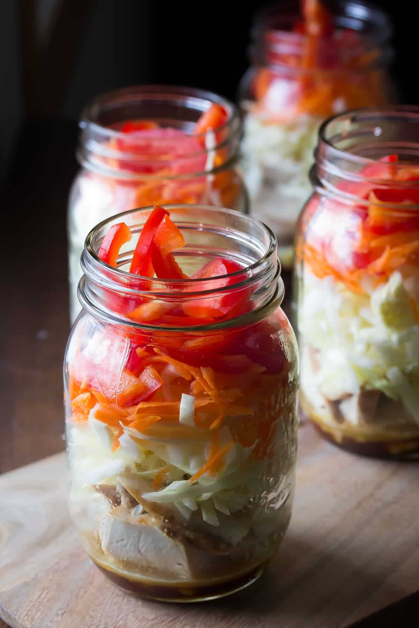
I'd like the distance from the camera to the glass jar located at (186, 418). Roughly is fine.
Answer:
Roughly 424 millimetres.
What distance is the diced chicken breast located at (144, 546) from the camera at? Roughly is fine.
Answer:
The diced chicken breast located at (144, 546) sits about 447 millimetres away.
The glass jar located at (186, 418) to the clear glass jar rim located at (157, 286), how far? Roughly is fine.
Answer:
Close to 46 millimetres.
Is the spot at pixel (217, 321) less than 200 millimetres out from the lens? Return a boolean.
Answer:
false
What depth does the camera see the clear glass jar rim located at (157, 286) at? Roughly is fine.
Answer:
I'd say 426 millimetres.
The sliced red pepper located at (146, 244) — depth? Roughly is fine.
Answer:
About 443 millimetres from the camera.
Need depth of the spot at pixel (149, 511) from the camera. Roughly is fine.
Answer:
Roughly 439 millimetres from the viewpoint.
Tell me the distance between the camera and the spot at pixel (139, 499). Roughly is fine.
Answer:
The camera is 438 millimetres from the spot at pixel (139, 499).
